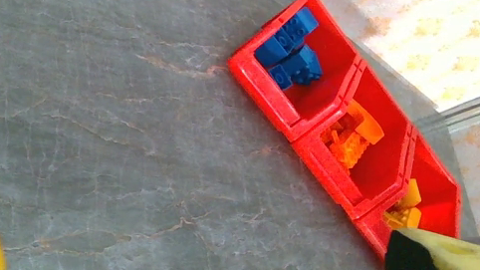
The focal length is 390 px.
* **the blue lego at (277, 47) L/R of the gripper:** right
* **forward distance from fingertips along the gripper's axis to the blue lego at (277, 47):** 40.3 centimetres
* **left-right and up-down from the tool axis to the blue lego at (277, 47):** right 10.4 centimetres; down 7.5 centimetres
